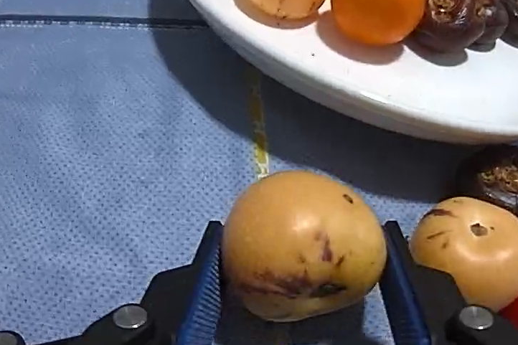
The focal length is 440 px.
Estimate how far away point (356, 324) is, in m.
0.128
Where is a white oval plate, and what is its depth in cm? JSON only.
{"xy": [488, 104], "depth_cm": 20.3}
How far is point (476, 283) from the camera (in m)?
0.116
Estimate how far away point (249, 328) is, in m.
0.121
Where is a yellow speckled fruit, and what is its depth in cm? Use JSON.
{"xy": [303, 244], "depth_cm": 9.5}
